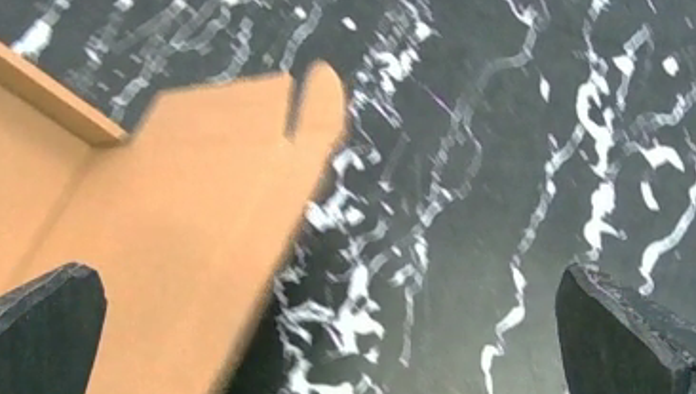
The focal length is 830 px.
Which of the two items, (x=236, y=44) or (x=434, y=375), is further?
(x=236, y=44)

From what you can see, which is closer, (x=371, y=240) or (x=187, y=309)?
(x=187, y=309)

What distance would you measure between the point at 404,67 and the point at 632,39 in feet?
0.358

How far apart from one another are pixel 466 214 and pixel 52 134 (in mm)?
192

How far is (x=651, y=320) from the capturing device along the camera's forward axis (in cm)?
11.2

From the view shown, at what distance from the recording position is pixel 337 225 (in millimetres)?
370

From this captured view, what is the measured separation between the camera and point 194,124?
1.133ft

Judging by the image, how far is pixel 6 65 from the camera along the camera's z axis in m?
0.349

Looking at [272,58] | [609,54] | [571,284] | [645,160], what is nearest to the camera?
[571,284]

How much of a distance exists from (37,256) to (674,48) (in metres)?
0.308

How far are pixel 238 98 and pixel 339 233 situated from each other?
0.077m

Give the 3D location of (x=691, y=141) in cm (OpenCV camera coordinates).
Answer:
(15.3, -2.5, 36.3)

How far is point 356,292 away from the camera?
0.357 metres

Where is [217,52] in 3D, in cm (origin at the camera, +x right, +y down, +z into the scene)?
(-6.6, -7.3, 41.7)

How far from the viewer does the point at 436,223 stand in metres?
0.364

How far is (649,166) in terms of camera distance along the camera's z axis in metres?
0.361

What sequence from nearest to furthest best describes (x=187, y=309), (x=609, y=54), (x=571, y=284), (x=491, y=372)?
1. (x=571, y=284)
2. (x=187, y=309)
3. (x=491, y=372)
4. (x=609, y=54)

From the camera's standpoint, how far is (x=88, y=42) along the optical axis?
43.0cm

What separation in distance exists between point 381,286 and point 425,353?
0.113ft

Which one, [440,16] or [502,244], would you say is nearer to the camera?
[502,244]

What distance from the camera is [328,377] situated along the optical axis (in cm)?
34.4

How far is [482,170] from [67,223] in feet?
0.612

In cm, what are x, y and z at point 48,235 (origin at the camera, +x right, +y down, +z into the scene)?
(-13.5, 1.7, 37.4)
